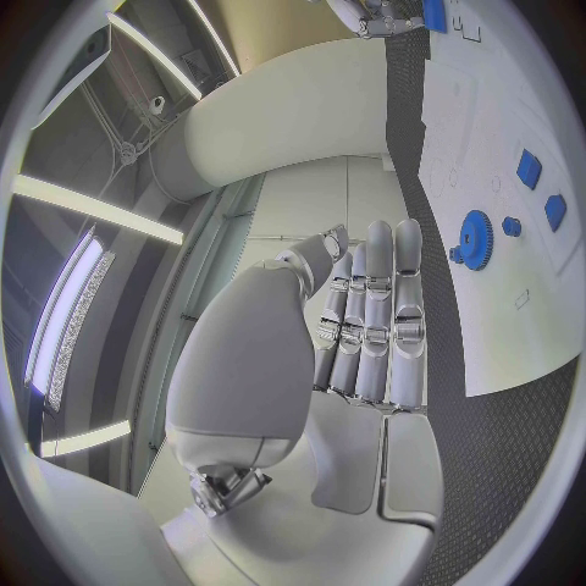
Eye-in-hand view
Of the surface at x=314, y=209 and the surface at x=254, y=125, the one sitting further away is the surface at x=314, y=209.
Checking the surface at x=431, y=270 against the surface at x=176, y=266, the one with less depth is the surface at x=431, y=270.
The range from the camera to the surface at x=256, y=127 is 93 centimeters.
